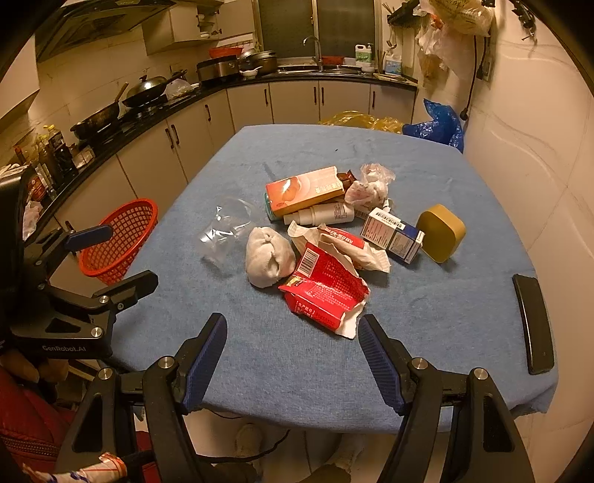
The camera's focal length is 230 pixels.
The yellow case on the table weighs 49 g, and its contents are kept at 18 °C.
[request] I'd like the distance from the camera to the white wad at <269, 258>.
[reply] about 237 millimetres
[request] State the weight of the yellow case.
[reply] 49 g
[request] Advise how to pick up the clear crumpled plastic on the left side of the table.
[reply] Pinch a raised fold gently
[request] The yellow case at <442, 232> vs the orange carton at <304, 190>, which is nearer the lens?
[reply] the yellow case
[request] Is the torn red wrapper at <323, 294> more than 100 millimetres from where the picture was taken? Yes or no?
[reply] yes
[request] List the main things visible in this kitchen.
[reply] Cloth-covered table, boxes, wrappers, crumpled plastic, phone, basket, cabinets, pots, sink, gripper arms
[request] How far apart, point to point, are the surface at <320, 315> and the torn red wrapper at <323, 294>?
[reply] about 27 millimetres
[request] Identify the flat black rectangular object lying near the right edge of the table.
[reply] It looks like a smartphone lying flat on the cloth.
